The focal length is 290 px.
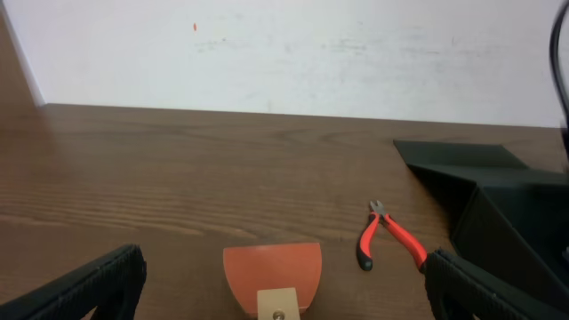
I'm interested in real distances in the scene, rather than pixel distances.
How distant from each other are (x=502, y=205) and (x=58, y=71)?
796 millimetres

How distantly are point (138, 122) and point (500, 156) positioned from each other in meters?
0.664

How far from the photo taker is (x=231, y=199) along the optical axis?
1.237 feet

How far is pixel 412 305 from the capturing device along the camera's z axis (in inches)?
10.17

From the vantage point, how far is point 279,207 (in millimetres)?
366

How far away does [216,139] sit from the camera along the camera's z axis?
0.513m

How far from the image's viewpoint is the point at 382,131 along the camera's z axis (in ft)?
1.826

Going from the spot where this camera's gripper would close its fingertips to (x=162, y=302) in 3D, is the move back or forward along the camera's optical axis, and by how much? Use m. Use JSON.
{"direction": "forward", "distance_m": 0.159}

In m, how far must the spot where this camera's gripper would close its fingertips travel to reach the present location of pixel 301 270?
0.190

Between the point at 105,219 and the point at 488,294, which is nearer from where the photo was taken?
the point at 488,294

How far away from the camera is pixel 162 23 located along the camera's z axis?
21.07 inches

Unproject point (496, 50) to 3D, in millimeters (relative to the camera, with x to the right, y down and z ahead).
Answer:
(380, -200, 518)

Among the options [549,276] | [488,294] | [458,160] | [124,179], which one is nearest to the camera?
[488,294]

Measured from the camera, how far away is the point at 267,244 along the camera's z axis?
0.315 m

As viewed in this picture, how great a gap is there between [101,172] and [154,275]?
0.222 m

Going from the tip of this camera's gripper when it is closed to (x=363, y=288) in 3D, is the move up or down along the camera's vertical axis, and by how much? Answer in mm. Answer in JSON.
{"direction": "down", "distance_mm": 87}

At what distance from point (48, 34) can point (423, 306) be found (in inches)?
30.14

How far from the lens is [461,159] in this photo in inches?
18.61

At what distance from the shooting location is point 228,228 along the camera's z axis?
1.090ft

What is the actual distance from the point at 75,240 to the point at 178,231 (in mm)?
109

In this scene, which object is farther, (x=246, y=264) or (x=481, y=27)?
(x=481, y=27)

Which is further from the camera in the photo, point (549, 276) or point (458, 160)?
point (458, 160)

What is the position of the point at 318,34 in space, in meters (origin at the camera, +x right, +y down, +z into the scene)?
(0.058, -0.230, 0.523)

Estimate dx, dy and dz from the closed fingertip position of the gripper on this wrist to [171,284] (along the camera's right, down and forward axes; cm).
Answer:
(-10.8, 8.3, 17.4)

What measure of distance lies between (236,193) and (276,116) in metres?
0.261

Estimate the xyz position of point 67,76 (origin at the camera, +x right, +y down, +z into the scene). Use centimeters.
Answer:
(-46.3, -17.8, 60.1)

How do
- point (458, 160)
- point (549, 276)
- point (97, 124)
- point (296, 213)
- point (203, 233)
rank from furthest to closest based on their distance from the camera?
point (97, 124), point (458, 160), point (296, 213), point (203, 233), point (549, 276)
